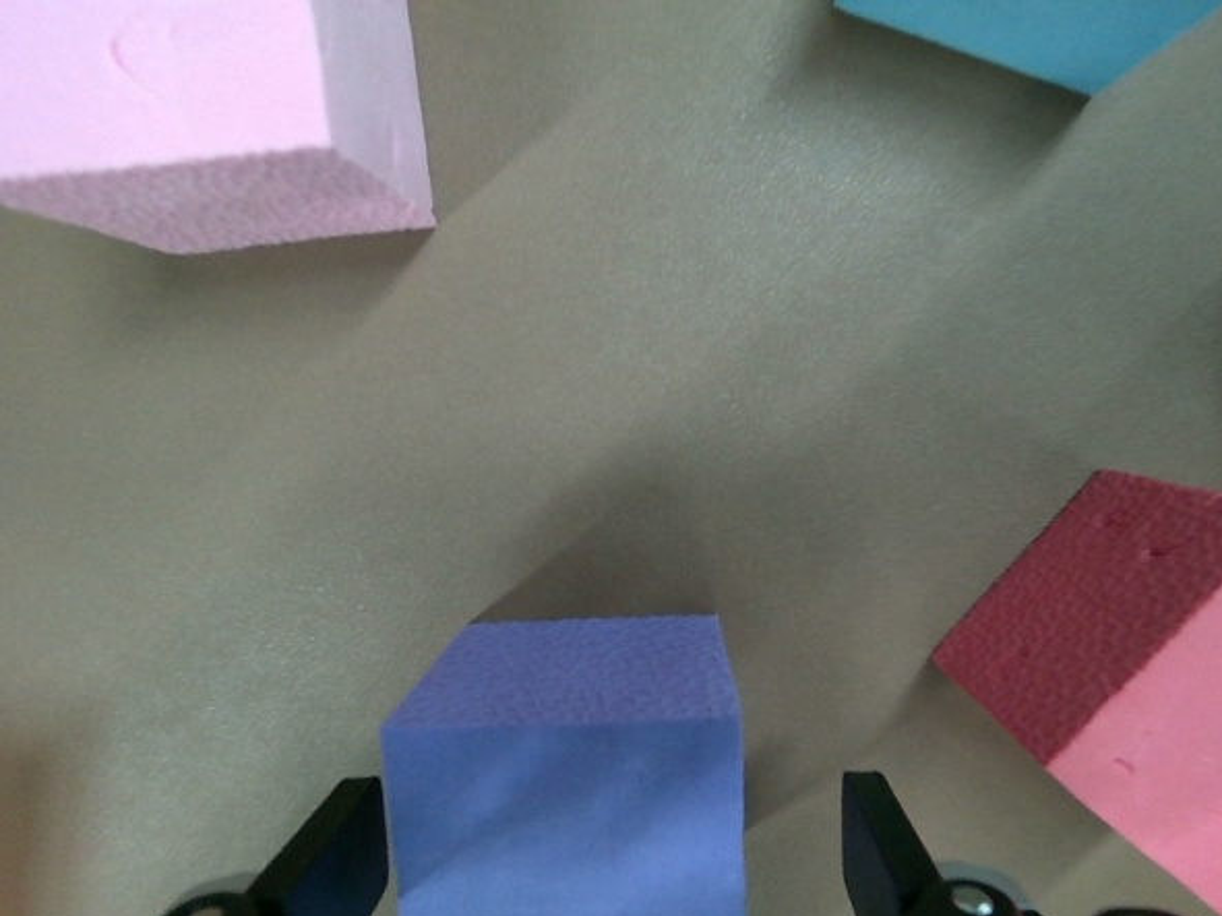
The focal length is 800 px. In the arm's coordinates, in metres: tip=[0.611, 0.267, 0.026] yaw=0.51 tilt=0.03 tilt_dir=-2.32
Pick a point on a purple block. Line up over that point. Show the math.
Purple block: at (567, 755)
Spot straight below the gripper: (613, 790)
Error right in the image ~ -0.004 m
Error up in the image ~ 0.022 m
Image right, in the arm's axes = (cos(yaw), sin(yaw)) = (cos(0.51), sin(0.51)) = (0.873, 0.488)
Image up, in the arm's axes = (-sin(yaw), cos(yaw)) = (-0.488, 0.873)
Move = error right * image right + error up * image up = -0.004 * (0.873, 0.488) + 0.022 * (-0.488, 0.873) = (-0.014, 0.017) m
New position = tip + move = (0.611, 0.267) + (-0.014, 0.017) = (0.597, 0.284) m
Distance to move = sqrt((-0.014)**2 + 0.017**2) = 0.022 m
Already lined up (within 0.02 m)? 0.022 >= 0.02, so no
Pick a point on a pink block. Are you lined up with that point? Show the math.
Pink block: at (1146, 650)
Spot straight below the gripper: (613, 790)
Error right in the image ~ 0.093 m
Error up in the image ~ 0.036 m
Image right, in the arm's axes = (cos(yaw), sin(yaw)) = (cos(0.51), sin(0.51)) = (0.873, 0.488)
Image up, in the arm's axes = (-sin(yaw), cos(yaw)) = (-0.488, 0.873)
Move = error right * image right + error up * image up = 0.093 * (0.873, 0.488) + 0.036 * (-0.488, 0.873) = (0.064, 0.077) m
New position = tip + move = (0.611, 0.267) + (0.064, 0.077) = (0.675, 0.344) m
Distance to move = sqrt(0.064**2 + 0.077**2) = 0.100 m
Lined up (within 0.02 m)? 0.100 >= 0.02, so no
